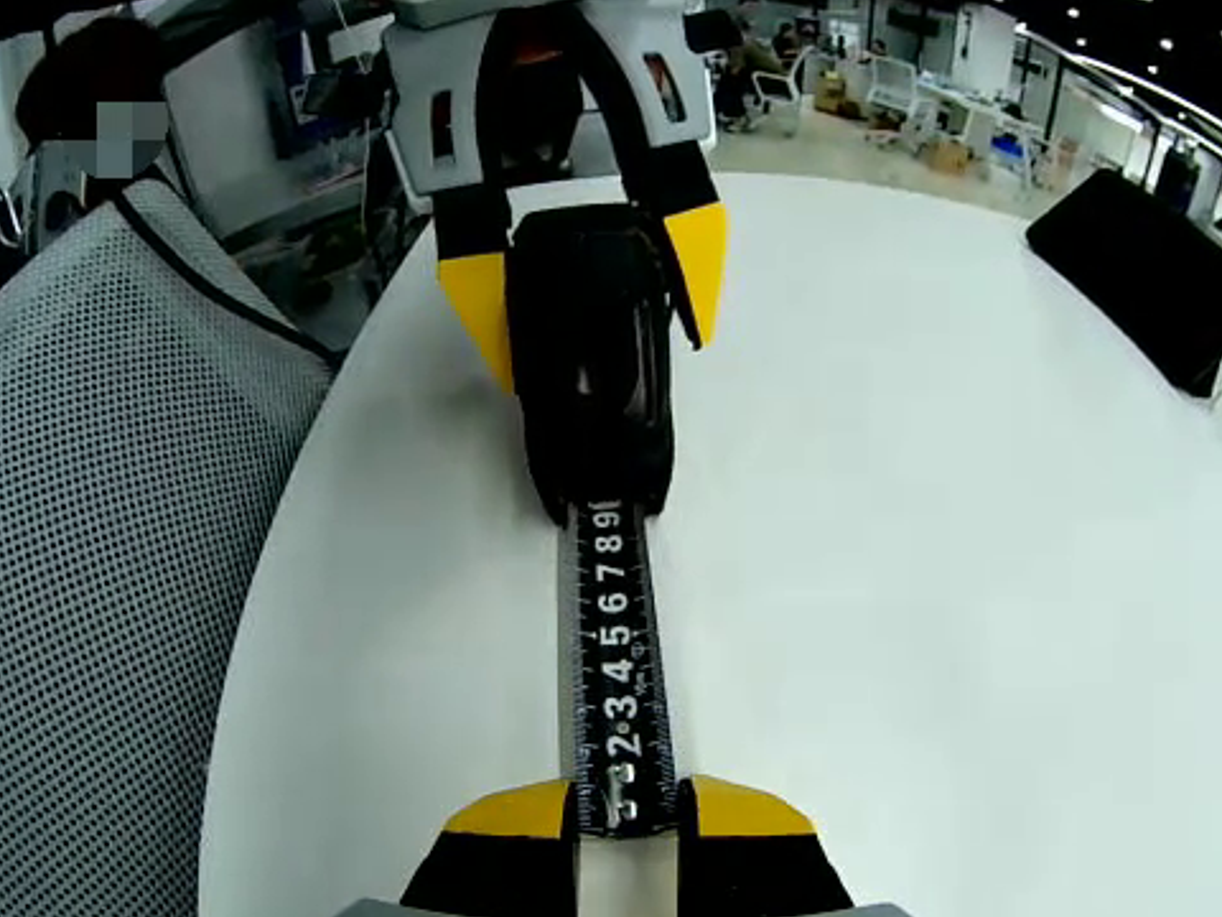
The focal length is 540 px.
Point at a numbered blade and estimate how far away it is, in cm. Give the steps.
Position in the image: (619, 706)
Edges: (573, 672), (659, 667)
Size in the image = √((659 − 573)² + (672 − 667)²) = 86 px
Actual size ≈ 2.2 cm
Depth = focal length × actual size / size in the image = 540 × 2.2 / 86 = 13.8 cm
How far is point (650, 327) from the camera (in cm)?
14.4
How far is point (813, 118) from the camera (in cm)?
317.9
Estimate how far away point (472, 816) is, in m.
0.082
